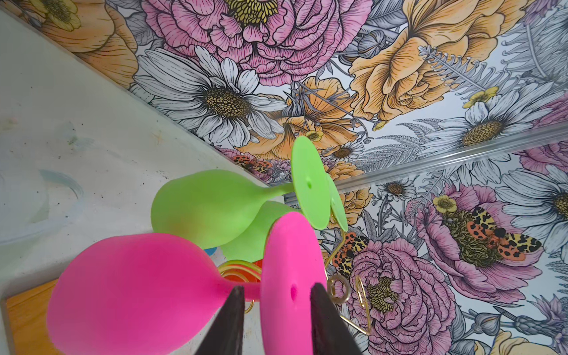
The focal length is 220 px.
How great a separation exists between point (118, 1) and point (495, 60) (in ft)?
2.27

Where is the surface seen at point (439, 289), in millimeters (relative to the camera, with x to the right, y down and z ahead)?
(463, 311, 687)

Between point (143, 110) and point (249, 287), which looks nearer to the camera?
point (249, 287)

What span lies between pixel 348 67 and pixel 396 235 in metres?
0.58

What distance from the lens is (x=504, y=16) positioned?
386 millimetres

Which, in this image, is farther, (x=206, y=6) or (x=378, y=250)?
(x=378, y=250)

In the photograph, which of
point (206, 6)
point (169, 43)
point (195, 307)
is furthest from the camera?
point (169, 43)

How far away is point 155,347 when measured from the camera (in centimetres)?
13.9

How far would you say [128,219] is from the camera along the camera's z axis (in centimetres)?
37.5

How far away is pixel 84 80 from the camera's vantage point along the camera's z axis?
0.36 meters

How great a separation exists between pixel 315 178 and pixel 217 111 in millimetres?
400

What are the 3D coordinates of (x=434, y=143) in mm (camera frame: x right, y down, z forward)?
(476, -103, 716)

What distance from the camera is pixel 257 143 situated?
25.25 inches

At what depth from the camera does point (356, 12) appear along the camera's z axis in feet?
1.17

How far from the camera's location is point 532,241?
2.069ft

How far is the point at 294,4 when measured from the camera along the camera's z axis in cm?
33.8

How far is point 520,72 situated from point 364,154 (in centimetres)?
38.3

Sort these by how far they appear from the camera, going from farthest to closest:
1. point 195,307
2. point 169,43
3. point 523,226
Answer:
point 523,226 > point 169,43 > point 195,307

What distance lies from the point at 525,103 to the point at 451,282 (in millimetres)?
493

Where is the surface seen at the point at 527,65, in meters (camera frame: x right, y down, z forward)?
(0.516, -0.223, 0.481)

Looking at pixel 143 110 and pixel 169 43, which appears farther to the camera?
pixel 143 110

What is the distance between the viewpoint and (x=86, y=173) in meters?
0.34

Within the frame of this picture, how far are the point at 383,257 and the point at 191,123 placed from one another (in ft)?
2.38
